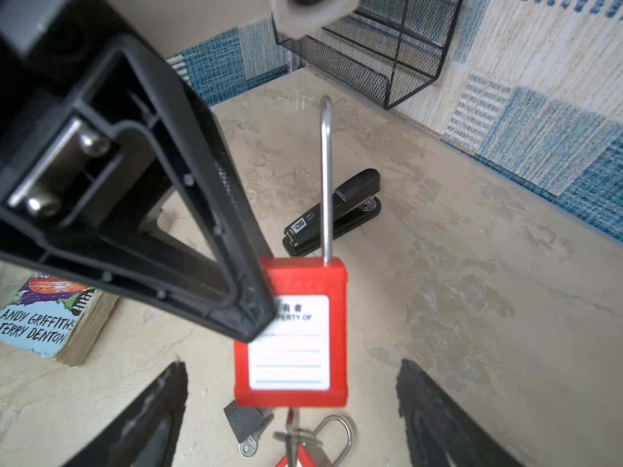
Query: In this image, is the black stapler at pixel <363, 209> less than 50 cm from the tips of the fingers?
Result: yes
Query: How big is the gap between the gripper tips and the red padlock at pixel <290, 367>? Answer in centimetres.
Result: ~1.1 cm
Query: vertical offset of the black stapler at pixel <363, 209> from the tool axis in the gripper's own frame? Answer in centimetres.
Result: down 6.1 cm
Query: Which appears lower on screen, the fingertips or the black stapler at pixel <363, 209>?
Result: the fingertips
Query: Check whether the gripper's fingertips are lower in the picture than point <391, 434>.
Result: no
